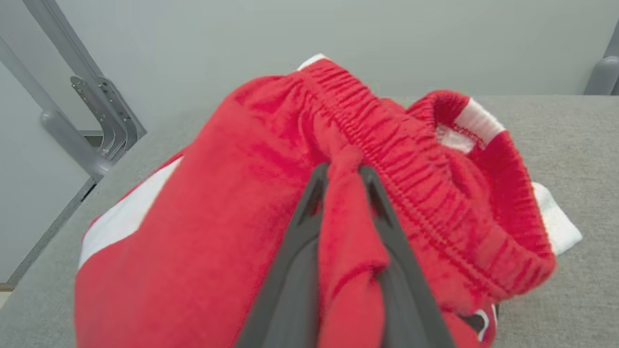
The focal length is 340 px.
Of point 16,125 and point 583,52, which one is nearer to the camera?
point 583,52

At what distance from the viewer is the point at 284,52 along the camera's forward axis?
58.8 centimetres

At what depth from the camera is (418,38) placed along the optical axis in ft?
1.713

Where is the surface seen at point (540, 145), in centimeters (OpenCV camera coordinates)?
(16.5, -2.0, 23.1)

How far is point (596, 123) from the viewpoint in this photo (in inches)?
9.44

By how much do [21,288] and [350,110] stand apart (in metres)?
0.282

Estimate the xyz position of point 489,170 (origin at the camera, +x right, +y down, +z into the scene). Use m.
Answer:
(0.076, -0.001, 0.139)

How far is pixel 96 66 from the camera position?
0.690m

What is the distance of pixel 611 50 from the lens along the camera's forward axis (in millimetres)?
475

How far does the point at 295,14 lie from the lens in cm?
53.4

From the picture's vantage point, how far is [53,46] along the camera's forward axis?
2.138 feet

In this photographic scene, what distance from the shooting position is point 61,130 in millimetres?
667

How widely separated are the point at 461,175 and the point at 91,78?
0.791 metres

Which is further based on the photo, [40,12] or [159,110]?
[159,110]

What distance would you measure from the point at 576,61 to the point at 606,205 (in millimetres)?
444

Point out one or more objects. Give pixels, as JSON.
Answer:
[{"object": "elastic waistband", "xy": [404, 154]}]

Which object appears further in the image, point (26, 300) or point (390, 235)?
point (26, 300)

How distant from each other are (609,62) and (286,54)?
20.41 inches
